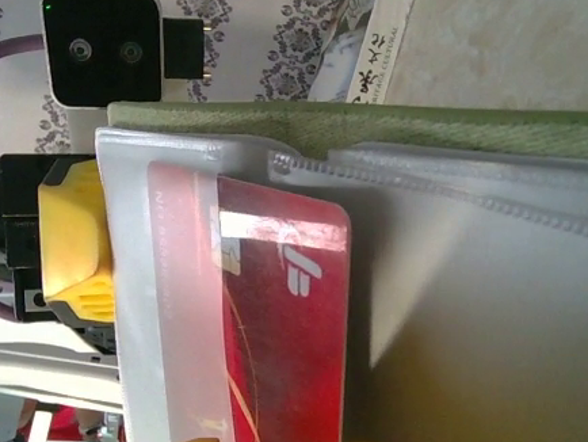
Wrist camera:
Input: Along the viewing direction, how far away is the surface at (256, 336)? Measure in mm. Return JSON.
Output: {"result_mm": 83}
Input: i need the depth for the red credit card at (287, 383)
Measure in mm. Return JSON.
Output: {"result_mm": 80}
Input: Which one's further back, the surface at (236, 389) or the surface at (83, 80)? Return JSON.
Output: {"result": "surface at (83, 80)"}
